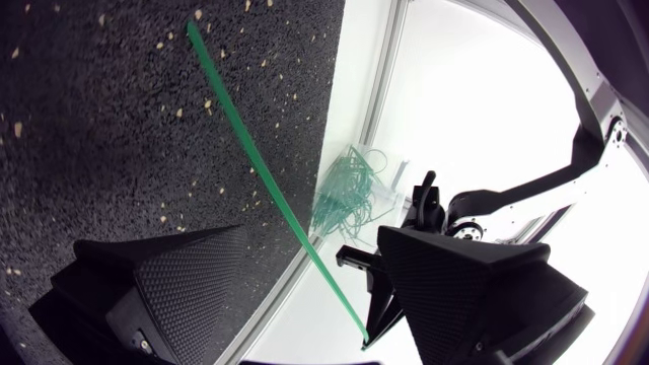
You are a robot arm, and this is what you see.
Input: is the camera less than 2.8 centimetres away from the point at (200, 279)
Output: No.
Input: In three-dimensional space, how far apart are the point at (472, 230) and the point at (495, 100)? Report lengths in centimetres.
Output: About 49.7 centimetres.
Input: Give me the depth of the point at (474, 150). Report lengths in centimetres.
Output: About 59.2 centimetres.
